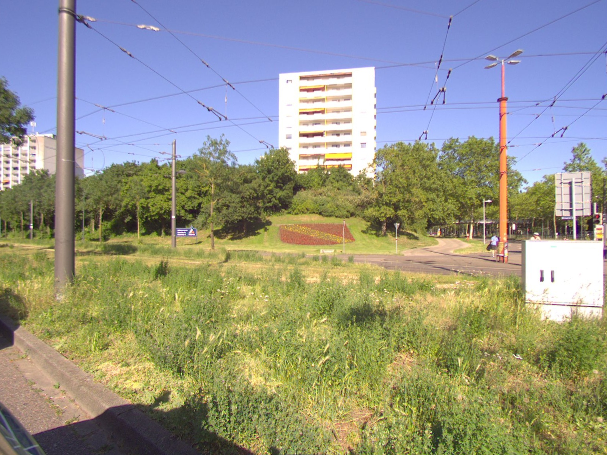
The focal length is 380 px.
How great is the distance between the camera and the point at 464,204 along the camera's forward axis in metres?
73.9

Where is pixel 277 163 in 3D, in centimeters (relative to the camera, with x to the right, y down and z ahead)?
(-359, -862, 5246)

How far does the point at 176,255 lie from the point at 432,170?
61.7 metres

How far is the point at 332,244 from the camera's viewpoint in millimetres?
42844

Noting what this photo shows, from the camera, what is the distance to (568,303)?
254 inches

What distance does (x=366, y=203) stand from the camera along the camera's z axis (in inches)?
2125

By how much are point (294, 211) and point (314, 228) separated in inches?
244

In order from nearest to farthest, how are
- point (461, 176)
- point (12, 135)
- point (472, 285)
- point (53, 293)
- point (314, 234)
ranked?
point (53, 293)
point (472, 285)
point (12, 135)
point (314, 234)
point (461, 176)

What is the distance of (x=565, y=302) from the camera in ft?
21.3

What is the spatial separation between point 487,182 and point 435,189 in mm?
9665

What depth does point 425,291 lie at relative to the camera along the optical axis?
941cm

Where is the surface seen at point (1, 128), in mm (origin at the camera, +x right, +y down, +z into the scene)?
(-12015, -3818, 14955)

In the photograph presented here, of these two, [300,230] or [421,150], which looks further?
[421,150]

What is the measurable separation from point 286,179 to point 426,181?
32.3 meters

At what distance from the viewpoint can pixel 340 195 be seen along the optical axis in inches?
2253

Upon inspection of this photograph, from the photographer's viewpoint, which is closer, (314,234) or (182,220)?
(314,234)

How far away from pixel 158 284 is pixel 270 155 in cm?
4592

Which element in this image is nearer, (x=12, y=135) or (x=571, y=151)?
(x=12, y=135)

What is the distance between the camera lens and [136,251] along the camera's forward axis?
957 inches

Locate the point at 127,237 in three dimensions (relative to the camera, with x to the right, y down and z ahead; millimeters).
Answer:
(-29437, 1583, 62932)

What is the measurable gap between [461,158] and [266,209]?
4244 centimetres

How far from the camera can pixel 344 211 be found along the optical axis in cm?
5296

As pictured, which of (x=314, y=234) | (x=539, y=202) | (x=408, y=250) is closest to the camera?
(x=408, y=250)
